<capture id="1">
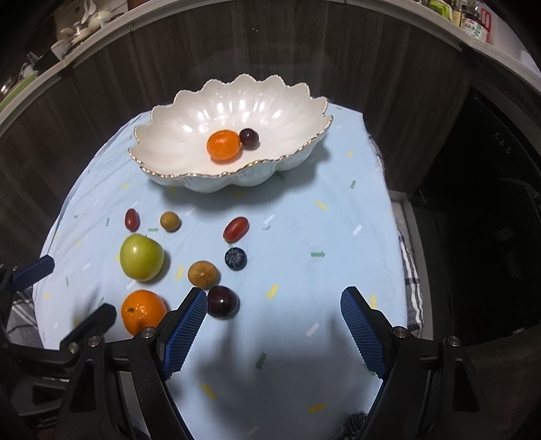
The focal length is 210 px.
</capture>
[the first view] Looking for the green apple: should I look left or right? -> Left.
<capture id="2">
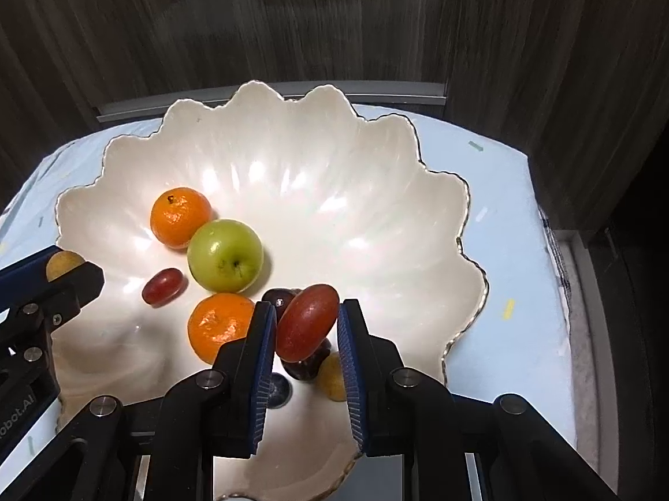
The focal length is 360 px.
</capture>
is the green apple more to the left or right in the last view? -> Left.
